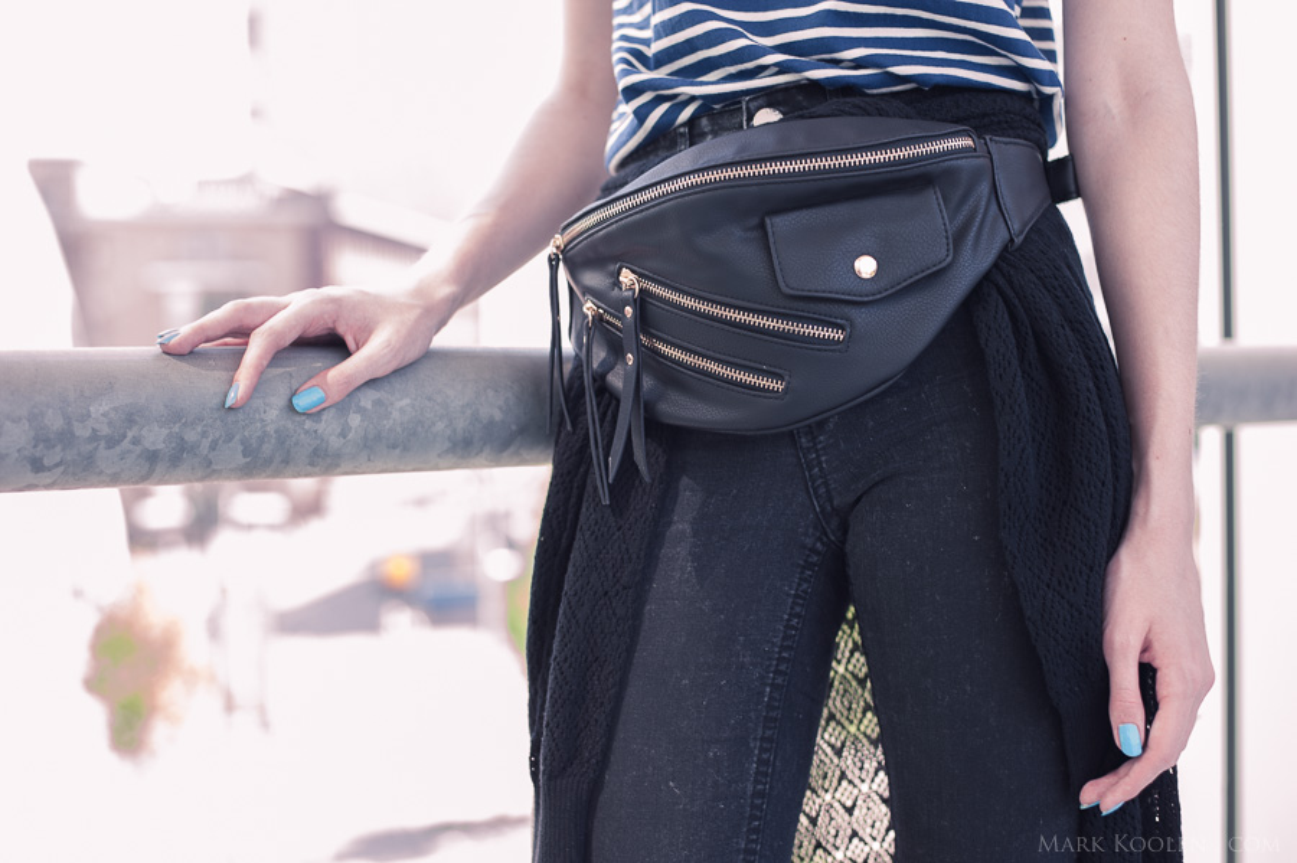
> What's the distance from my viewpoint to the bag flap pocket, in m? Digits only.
0.660
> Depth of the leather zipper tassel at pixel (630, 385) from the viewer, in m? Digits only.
0.702
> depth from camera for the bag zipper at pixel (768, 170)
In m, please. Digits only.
0.657
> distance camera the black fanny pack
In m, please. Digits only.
0.658
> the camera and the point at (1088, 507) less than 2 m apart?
yes
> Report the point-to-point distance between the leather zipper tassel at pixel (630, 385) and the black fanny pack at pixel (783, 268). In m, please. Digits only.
0.119
